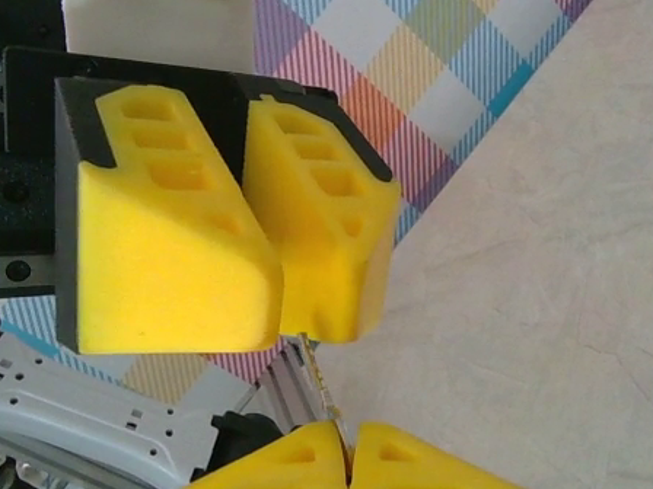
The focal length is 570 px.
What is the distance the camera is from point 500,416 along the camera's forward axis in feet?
1.498

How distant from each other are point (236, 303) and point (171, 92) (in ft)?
0.193

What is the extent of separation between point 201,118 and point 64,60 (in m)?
0.034

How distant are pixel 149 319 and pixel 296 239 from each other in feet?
0.109

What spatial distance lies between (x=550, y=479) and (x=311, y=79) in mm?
543

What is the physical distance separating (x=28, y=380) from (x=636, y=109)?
0.587m

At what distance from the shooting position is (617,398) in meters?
0.387

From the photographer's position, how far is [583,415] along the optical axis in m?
0.399

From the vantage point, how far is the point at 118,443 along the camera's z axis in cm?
44.0

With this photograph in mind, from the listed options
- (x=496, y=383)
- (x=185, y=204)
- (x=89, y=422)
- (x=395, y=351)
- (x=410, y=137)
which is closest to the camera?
(x=185, y=204)

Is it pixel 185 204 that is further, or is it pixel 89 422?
pixel 89 422

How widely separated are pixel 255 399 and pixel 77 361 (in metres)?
0.240

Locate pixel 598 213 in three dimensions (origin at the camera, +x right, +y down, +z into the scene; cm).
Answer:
(24.3, -2.8, 50.3)

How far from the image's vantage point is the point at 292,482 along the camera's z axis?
0.073 metres

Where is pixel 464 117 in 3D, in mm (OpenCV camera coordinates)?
(198, -183, 815)

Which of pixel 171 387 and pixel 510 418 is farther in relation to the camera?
pixel 171 387

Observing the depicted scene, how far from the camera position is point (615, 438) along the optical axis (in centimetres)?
37.1

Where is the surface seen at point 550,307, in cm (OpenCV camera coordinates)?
(19.0, 5.4, 48.2)

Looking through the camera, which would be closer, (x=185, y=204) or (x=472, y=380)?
(x=185, y=204)

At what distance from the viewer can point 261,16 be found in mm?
702

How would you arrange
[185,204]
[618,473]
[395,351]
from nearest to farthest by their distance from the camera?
1. [185,204]
2. [618,473]
3. [395,351]

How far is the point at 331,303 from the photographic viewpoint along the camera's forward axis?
10.2 cm

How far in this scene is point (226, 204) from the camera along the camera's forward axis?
0.322 ft
